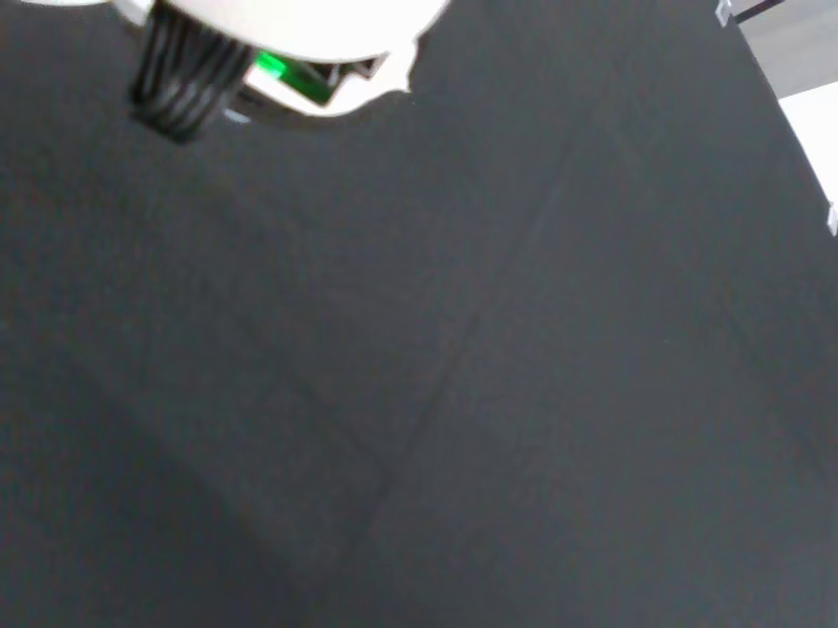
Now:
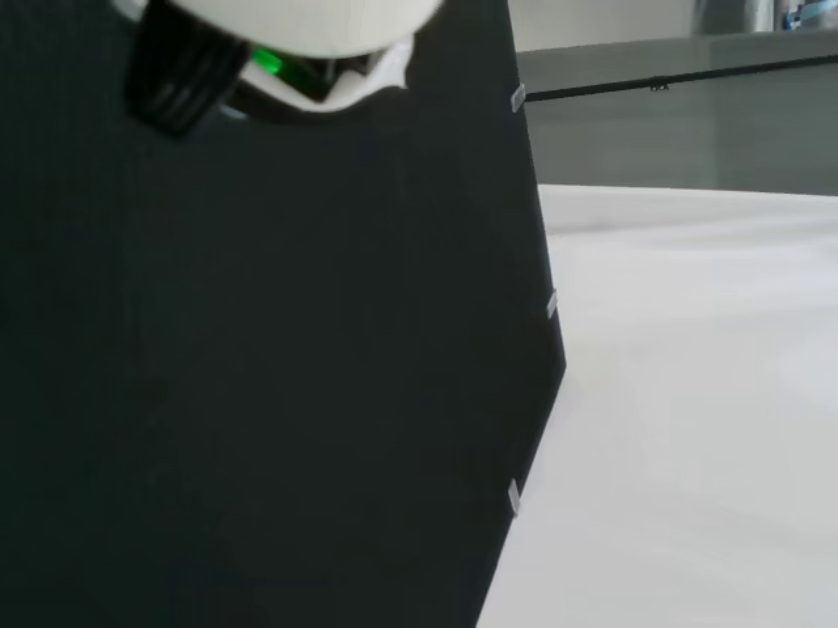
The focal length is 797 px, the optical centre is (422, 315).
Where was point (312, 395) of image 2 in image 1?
[585, 374]
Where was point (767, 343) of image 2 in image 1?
out of view
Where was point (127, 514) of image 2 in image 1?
[436, 524]
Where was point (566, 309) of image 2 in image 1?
out of view
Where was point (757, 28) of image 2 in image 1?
out of view
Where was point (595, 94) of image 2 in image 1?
out of view
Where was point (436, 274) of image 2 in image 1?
[685, 219]
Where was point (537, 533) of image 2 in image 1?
out of view
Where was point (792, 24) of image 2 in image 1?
out of view
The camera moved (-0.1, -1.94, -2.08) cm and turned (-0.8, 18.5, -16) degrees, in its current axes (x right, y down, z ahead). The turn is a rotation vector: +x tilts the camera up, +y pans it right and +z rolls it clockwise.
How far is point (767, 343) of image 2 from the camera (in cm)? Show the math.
In image 1: out of view, so can't triangulate
Depth: about 106.4 cm
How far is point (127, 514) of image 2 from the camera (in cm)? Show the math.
In image 1: (436, 524)
Lens distortion: small
With the camera's turn undone = (436, 524) rotated by (0.8, -18.5, 16) degrees = (113, 483)
Shift in y = 483 - 514 = -31 px
Pixels from centre = 483 - 315 = 168 px
Depth = (focal length * move down - pixels from centre * move ahead) / shift = (797 * (-1.94) - 168 * (-2.08)) / (-31) = (-1546.18 - (-349.44)) / (-31) = -1196.74 / (-31) = 38.6 cm
